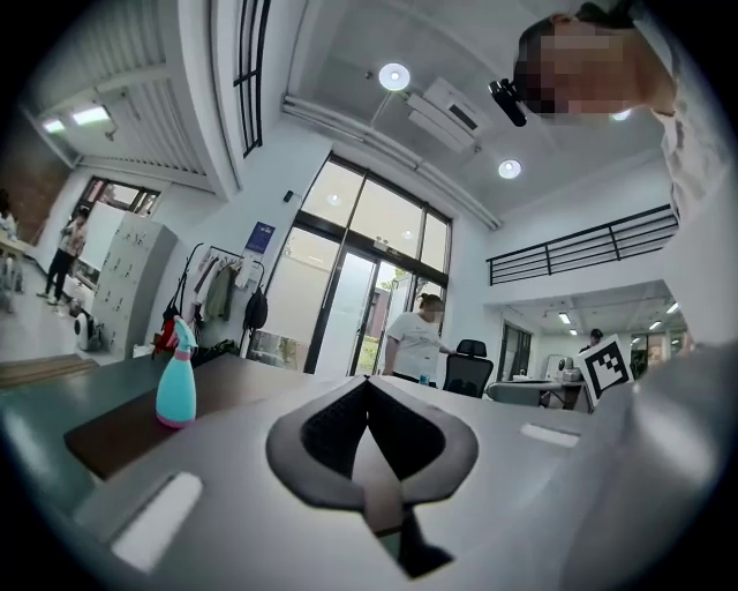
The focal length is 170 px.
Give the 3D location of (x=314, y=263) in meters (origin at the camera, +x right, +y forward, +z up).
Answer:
(-0.927, 2.820, 0.461)

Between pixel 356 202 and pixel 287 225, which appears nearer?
pixel 287 225

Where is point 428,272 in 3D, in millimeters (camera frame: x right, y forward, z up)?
(1284, 3683, 400)

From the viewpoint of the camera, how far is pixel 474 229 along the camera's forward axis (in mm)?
4326

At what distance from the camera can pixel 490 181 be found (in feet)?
12.181

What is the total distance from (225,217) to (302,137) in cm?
219.0

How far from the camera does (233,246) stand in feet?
6.688

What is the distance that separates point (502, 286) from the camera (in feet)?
12.402

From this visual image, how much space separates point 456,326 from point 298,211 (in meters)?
3.844

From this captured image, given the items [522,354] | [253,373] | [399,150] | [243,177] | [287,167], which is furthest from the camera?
[522,354]

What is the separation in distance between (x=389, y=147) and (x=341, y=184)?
133.5cm

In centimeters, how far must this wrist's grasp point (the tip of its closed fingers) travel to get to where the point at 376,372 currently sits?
375.8

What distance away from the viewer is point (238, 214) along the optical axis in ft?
6.862

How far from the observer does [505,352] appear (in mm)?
4668

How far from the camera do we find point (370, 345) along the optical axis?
11.309 feet

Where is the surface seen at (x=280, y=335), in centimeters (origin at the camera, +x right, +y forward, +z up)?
(-136.7, 246.9, -68.0)

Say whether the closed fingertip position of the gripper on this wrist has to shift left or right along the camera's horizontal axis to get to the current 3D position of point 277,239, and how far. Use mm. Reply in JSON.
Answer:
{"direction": "left", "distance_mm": 1358}

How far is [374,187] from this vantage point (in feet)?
11.555

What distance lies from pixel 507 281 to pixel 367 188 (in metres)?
4.034

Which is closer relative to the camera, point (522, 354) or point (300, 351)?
point (300, 351)

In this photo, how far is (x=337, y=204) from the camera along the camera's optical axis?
10.192 feet

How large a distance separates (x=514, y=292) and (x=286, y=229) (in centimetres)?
493.9

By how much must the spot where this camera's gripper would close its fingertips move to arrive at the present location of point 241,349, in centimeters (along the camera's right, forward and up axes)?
(-155.9, 166.6, -65.0)

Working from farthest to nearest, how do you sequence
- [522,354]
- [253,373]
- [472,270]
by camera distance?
[522,354] > [472,270] > [253,373]

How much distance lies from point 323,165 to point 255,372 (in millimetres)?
3838

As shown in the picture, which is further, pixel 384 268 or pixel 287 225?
pixel 384 268

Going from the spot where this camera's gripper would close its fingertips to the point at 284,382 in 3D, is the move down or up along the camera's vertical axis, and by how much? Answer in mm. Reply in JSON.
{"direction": "down", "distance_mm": 303}
